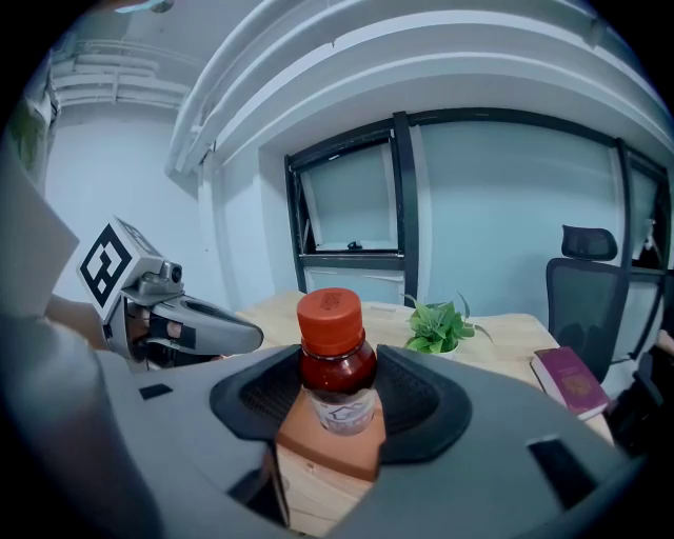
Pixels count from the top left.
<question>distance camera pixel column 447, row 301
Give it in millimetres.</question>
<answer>899 mm</answer>
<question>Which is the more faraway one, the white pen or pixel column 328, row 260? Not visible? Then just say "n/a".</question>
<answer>n/a</answer>
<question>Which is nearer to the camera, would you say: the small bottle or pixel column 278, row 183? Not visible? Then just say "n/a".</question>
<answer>the small bottle</answer>
